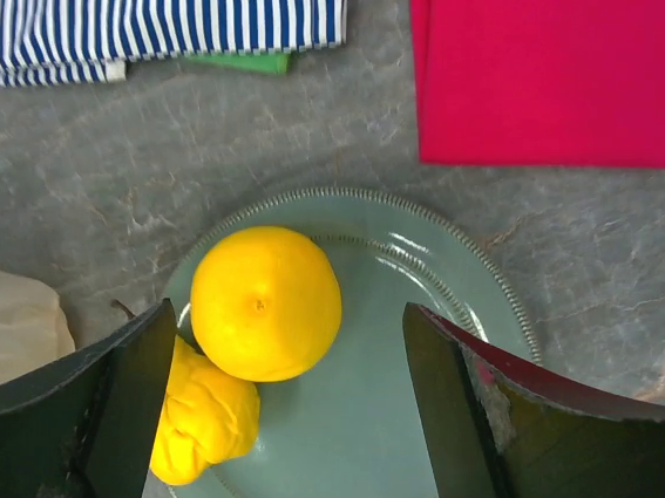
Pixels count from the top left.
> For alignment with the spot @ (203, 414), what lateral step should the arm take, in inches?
1.6 inches left.
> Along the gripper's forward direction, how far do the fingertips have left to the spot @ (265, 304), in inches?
Roughly 1.2 inches.
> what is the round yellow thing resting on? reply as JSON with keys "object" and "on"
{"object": "round yellow thing", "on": "plate"}
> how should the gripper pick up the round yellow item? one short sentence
Center the jaws around its widest part and close gently so it doesn't roll away.
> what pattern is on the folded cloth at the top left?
dark blue and white stripes
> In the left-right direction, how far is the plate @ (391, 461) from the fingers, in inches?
2.1 inches right.
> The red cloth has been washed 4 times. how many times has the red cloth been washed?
4 times
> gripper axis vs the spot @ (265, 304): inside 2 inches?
Yes.
